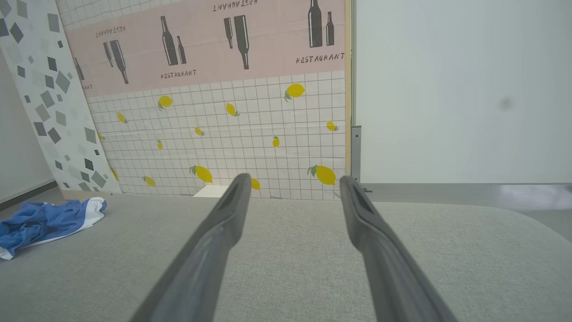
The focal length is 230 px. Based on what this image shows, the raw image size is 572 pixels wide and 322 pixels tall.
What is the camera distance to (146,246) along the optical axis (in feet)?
1.192

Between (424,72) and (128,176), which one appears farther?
(128,176)

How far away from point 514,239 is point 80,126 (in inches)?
66.37

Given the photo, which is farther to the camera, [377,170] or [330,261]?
[377,170]

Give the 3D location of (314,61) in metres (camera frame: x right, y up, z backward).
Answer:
(0.106, 0.360, -0.816)

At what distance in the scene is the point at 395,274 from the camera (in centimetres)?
6.3

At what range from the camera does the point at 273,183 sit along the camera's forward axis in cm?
102.7

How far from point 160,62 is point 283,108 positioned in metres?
0.558

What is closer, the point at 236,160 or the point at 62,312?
the point at 62,312

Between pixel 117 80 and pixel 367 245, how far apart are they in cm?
129.7

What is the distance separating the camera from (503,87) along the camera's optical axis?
0.831 meters

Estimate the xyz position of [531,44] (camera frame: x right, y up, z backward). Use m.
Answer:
(0.890, 0.425, -0.764)

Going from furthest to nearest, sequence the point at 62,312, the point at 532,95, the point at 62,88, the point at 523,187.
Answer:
the point at 62,88
the point at 523,187
the point at 532,95
the point at 62,312

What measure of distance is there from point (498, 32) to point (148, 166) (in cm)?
160.6

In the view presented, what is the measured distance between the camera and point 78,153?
125.3cm

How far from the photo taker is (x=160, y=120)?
41.08 inches

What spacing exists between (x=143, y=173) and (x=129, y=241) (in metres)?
0.948

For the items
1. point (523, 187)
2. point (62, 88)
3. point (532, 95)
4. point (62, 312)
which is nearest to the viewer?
point (62, 312)

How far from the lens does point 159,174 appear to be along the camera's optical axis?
116.4 cm

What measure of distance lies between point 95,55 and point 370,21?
1.200 metres

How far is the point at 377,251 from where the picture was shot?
0.236ft

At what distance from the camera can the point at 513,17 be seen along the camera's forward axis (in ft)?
2.458

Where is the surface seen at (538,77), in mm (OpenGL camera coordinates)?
(945, 314, -793)
